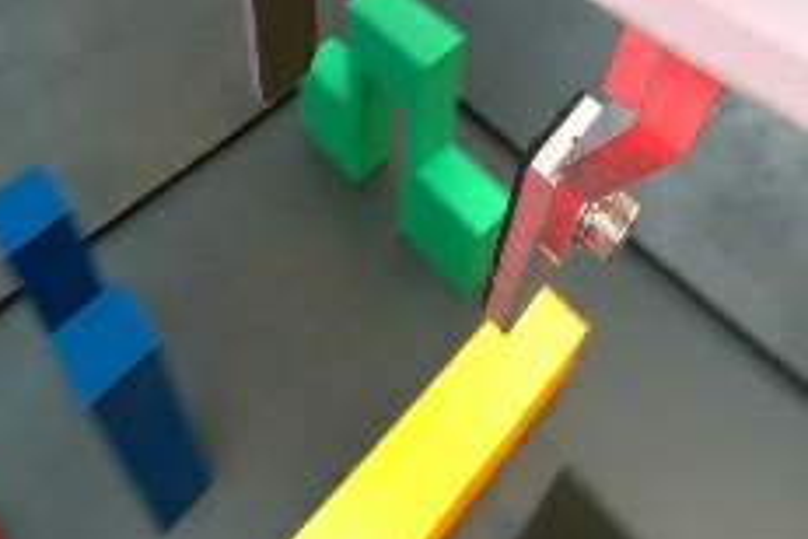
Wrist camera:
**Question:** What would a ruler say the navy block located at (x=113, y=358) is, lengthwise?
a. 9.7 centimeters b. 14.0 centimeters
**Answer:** a.

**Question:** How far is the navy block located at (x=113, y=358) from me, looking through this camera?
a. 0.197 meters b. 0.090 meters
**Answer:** a.

